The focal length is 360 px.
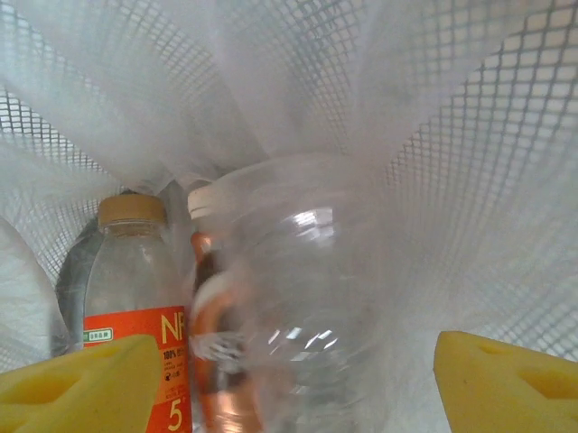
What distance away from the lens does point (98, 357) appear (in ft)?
0.249

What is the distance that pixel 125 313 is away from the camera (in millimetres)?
199

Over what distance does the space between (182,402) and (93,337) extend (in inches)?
2.48

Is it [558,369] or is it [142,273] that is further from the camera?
[142,273]

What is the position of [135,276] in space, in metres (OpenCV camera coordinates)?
(-0.091, 0.033, 0.211)

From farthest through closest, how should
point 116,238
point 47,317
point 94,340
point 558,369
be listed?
point 47,317 > point 116,238 > point 94,340 > point 558,369

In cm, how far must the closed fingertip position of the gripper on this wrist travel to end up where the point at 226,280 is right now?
12.6

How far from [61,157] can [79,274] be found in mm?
93

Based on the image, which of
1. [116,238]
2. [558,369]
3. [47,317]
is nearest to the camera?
[558,369]

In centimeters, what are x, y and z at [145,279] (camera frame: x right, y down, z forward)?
(-8.5, 3.5, 21.3)

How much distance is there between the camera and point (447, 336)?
3.39 inches

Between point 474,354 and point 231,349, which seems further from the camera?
point 231,349

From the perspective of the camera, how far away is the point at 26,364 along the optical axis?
9.78 inches

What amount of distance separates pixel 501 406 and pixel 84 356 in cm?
8.4

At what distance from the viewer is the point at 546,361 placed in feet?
0.234

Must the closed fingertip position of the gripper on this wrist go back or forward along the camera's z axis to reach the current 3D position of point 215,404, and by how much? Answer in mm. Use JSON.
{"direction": "forward", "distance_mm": 112}

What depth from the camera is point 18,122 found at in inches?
10.09

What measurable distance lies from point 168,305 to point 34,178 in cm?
14.7

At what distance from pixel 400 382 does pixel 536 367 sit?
20.4cm

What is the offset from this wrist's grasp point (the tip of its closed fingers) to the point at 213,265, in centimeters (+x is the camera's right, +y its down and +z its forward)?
(-4.8, -0.7, 12.6)

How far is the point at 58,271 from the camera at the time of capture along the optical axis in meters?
0.254

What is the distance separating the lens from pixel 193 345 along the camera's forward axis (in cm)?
21.4

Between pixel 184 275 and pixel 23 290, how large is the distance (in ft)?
0.406

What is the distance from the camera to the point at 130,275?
8.28 inches

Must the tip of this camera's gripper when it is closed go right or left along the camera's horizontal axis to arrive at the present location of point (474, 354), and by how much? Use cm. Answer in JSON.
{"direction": "right", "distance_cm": 3.7}

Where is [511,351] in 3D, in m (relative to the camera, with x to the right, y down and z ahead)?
(0.048, 0.028, 0.076)

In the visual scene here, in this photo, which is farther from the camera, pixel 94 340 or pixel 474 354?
pixel 94 340
